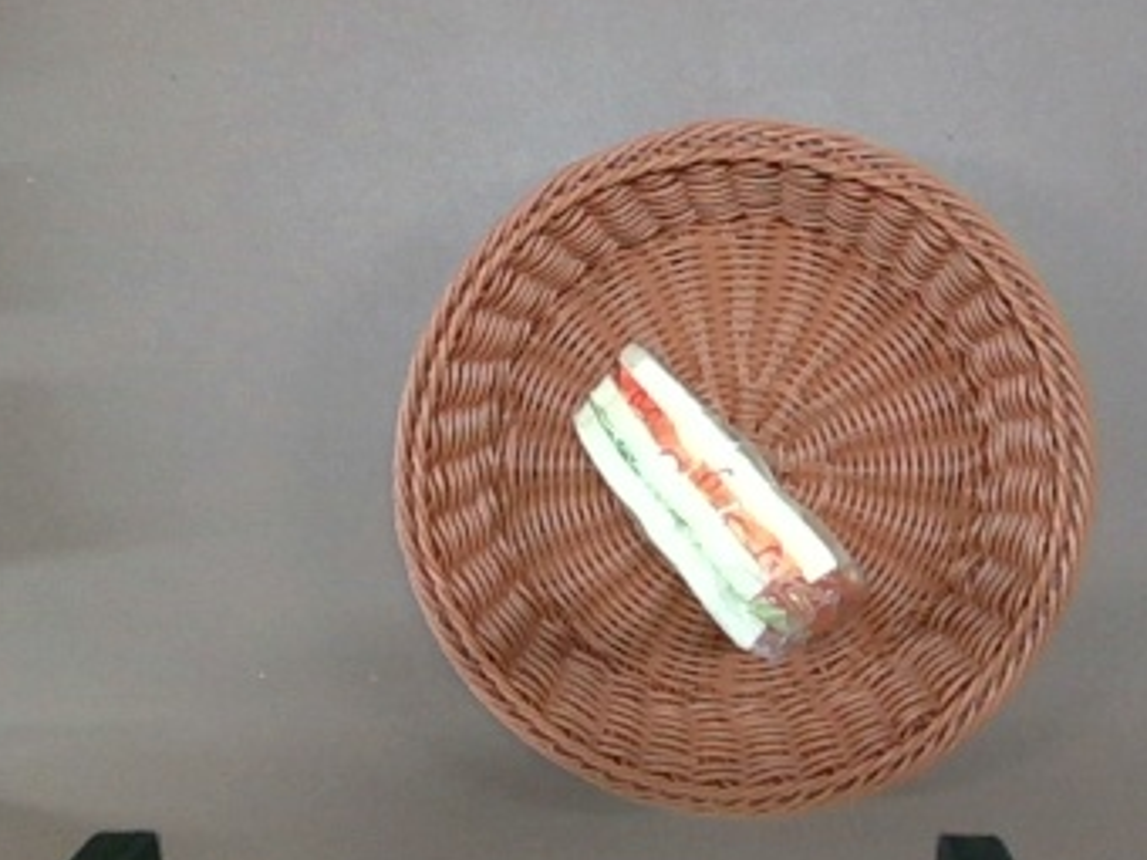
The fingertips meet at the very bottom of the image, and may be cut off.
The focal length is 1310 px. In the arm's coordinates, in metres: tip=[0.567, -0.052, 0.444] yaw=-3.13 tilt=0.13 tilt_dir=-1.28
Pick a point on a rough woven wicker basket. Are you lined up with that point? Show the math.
Rough woven wicker basket: at (831, 298)
Where the gripper would land: (654, 530)
Gap right in the picture ≈ 0.078 m
Gap up in the picture ≈ 0.095 m
Picture right, in the arm's axes = (cos(yaw), sin(yaw)) = (cos(-3.13), sin(-3.13)) = (-1.000, -0.012)
Picture up, in the arm's axes = (-sin(yaw), cos(yaw)) = (0.012, -1.000)
Move = gap right × picture right + gap up × picture up = 0.078 × (-1.000, -0.012) + 0.095 × (0.012, -1.000) = (-0.077, -0.096) m
New position = tip + move = (0.567, -0.052) + (-0.077, -0.096) = (0.490, -0.148) m
Distance to move = √((-0.077)² + (-0.096)²) = 0.123 m
Lined up (within 0.02 m)? 0.123 ≥ 0.02, so no
